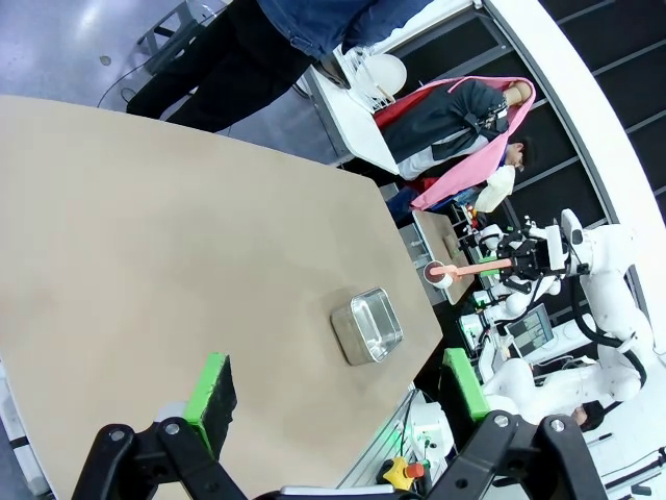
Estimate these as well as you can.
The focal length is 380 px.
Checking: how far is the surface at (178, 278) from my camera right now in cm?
43.0
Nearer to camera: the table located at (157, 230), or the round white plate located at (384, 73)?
table
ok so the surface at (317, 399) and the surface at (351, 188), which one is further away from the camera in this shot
surface at (351, 188)
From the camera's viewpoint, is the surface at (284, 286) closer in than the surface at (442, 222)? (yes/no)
Yes.
